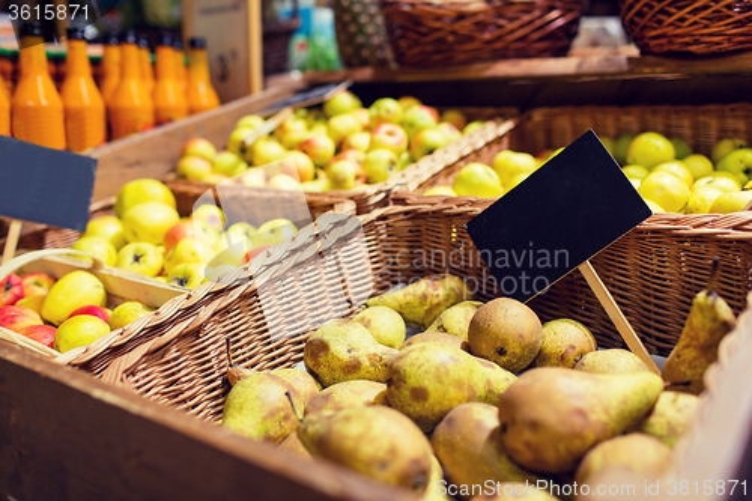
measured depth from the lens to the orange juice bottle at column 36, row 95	93.2 centimeters
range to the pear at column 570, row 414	41.3 centimeters
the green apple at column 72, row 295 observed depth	71.1 centimeters
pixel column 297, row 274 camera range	66.2 centimeters
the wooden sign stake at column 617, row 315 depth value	57.8 centimeters
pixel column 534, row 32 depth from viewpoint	100.7 centimeters
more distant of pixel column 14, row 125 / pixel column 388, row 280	Pixel column 14, row 125
